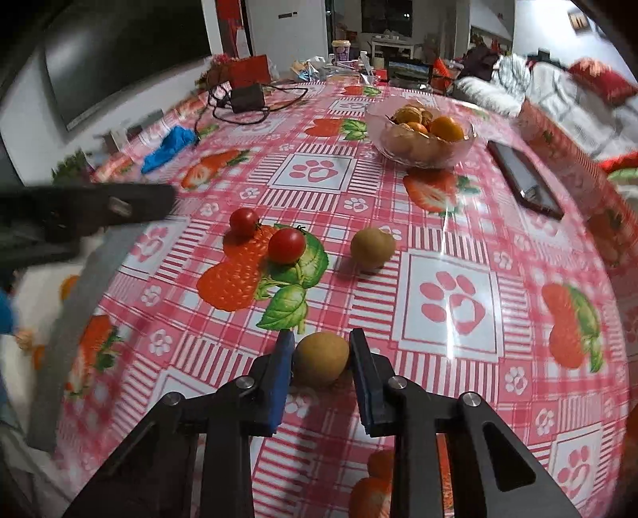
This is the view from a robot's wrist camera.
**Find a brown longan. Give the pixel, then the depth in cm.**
(322, 358), 10.3 cm

